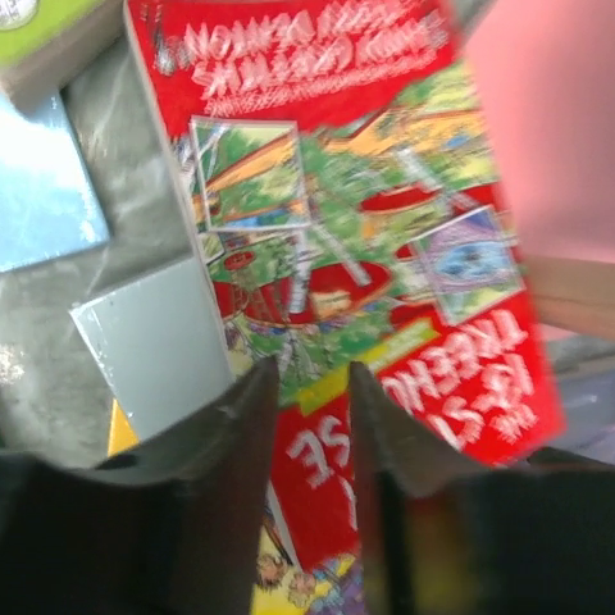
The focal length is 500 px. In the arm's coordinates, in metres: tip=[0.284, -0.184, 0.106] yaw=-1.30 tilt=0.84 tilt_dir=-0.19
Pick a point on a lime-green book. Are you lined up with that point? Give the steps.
Lime-green book: pixel (27, 45)
Spot straight below the gripper: (280, 351)
Gap right in the image ≈ -0.070 m
Gap up in the image ≈ 0.092 m
Image right, in the arm's axes = (cos(yaw), sin(yaw)) = (cos(-1.30), sin(-1.30)) = (0.267, -0.964)
Image up, in the arm's axes = (-sin(yaw), cos(yaw)) = (0.964, 0.267)
Move = gap right × image right + gap up × image up = -0.070 × (0.267, -0.964) + 0.092 × (0.964, 0.267) = (0.070, 0.092) m
New position = tip + move = (0.284, -0.184) + (0.070, 0.092) = (0.354, -0.092) m
Length of the move = √(0.070² + 0.092²) = 0.116 m
Lined up (within 0.02 m)? 0.116 ≥ 0.02, so no
